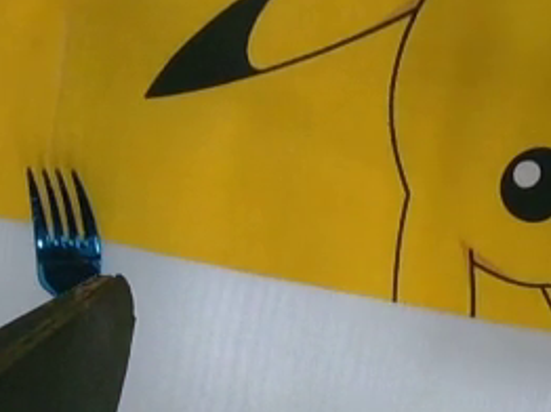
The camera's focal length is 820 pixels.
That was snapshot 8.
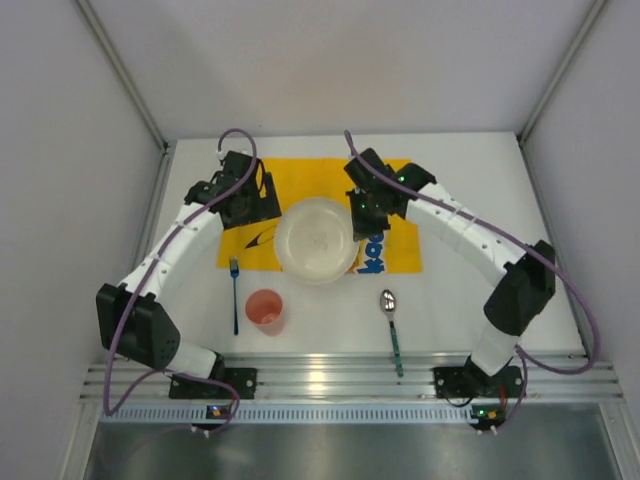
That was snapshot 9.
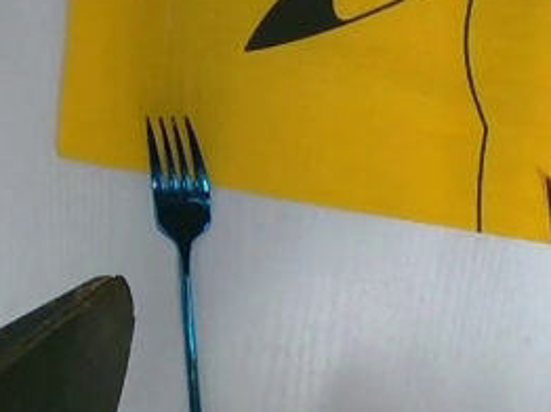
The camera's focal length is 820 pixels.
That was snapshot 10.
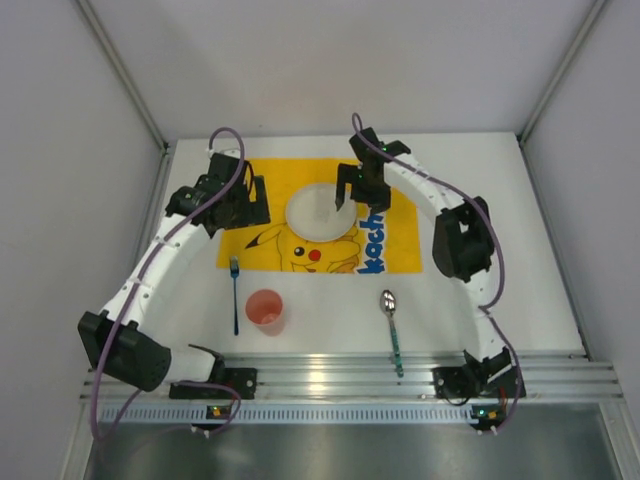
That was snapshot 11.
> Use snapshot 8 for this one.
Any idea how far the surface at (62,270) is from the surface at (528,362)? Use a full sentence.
The distance of the surface at (62,270) from the surface at (528,362) is about 18.9 centimetres.
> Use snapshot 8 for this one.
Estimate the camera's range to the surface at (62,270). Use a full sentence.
Along the camera's viewing axis, the surface at (62,270) is 32.0 centimetres out.
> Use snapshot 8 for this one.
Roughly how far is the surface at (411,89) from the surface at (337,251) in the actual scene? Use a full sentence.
The 3D distance between the surface at (411,89) and the surface at (337,251) comes to 6.8 centimetres.
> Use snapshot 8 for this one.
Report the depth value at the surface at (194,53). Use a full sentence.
The range from the camera to the surface at (194,53) is 29.8 centimetres.
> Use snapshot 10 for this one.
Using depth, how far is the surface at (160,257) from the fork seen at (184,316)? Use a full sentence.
The vector from the surface at (160,257) to the fork seen at (184,316) has a length of 2.8 centimetres.
